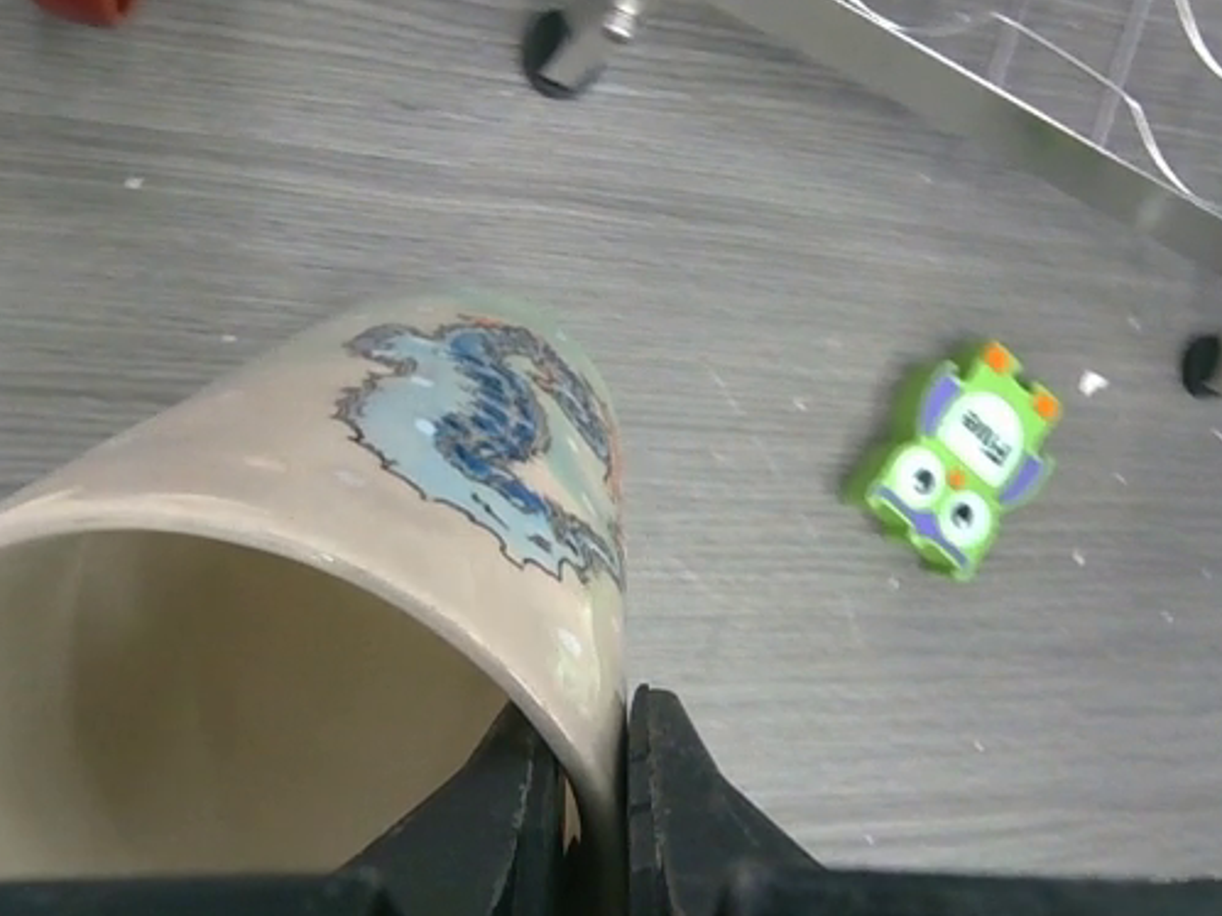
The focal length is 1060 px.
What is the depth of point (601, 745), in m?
0.114
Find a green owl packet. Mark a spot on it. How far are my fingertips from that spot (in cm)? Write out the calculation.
Where the fingertips would meet: at (589, 707), depth ≈ 14.9 cm
Green owl packet: at (956, 473), depth ≈ 34.4 cm
Ahead = object depth − fingertip depth = 34.4 − 14.9 = 19.5 cm
Right of the fingertips ≈ 11.6 cm
Down from the fingertips ≈ -5.2 cm
Straight-line distance = √(ahead² + right² + down²) = √(19.5² + 11.6² + (-5.2)²) = 23.3 cm
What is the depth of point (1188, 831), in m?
0.421
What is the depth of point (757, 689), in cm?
35.4
